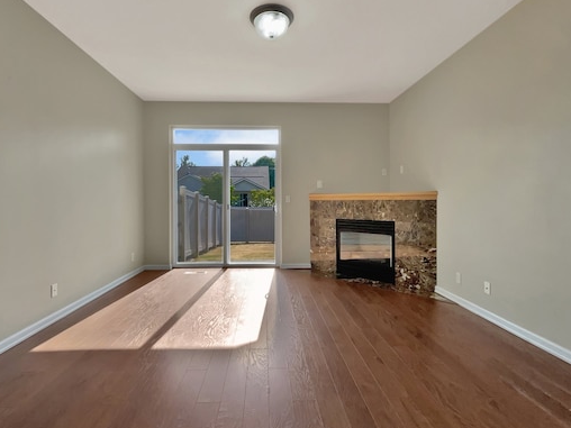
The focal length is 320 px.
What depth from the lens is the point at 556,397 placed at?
1746 millimetres

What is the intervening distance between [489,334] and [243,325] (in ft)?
6.49

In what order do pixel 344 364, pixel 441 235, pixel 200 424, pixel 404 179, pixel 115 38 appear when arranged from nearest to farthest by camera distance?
pixel 200 424 → pixel 344 364 → pixel 115 38 → pixel 441 235 → pixel 404 179

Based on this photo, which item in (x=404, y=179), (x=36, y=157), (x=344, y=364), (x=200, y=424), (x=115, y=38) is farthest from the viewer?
(x=404, y=179)

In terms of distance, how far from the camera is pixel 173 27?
2.83m

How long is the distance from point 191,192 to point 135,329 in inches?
115

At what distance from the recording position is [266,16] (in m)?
2.63

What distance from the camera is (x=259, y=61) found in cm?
354

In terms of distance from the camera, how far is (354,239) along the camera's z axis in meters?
4.55

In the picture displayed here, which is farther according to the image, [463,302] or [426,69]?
[426,69]

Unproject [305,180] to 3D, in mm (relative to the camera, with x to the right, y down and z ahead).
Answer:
(305, -539, 5150)

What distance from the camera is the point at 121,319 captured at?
2.77 meters

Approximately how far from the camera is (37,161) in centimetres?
252

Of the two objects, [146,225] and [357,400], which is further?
[146,225]

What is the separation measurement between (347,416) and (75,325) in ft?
7.75

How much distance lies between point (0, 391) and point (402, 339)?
2582mm

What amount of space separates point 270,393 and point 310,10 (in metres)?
2.82

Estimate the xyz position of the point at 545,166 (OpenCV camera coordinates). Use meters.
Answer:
(1.84, -0.33, 2.35)

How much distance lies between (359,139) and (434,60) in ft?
5.67

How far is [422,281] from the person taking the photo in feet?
12.5

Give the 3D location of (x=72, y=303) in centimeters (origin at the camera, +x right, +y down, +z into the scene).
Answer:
(-206, 87, 297)

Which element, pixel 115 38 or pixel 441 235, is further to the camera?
pixel 441 235

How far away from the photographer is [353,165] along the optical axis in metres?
5.21
